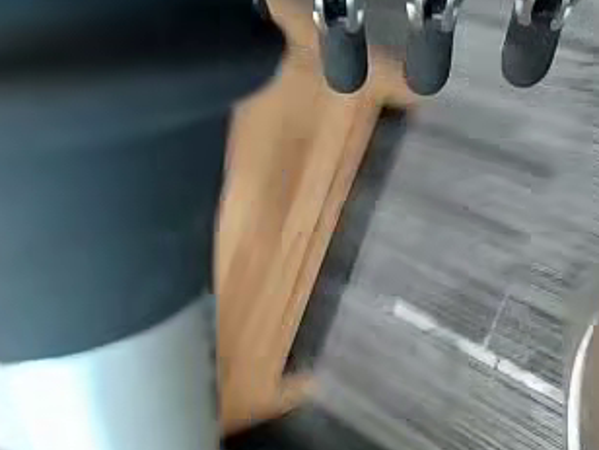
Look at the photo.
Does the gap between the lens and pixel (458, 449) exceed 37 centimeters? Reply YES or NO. YES
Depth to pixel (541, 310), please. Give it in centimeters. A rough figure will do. Around 61 centimeters.
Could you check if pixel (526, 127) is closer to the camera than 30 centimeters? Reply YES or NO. NO
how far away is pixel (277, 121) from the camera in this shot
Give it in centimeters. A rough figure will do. Its depth is about 62 centimeters.
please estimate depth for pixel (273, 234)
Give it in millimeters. Depth: 680 millimeters.
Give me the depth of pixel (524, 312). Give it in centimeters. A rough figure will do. Looks like 62 centimeters.
